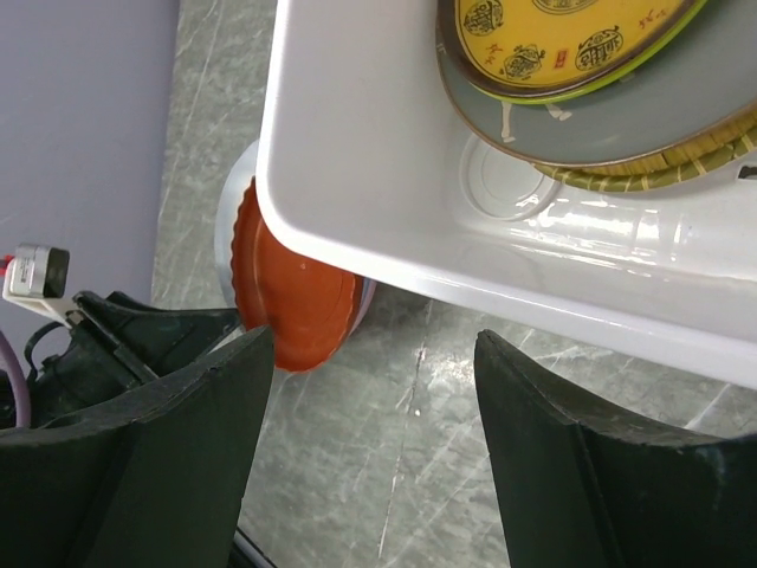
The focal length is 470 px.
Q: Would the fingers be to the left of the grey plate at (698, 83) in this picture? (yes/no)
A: Yes
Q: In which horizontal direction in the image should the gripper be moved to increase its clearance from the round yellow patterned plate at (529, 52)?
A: left
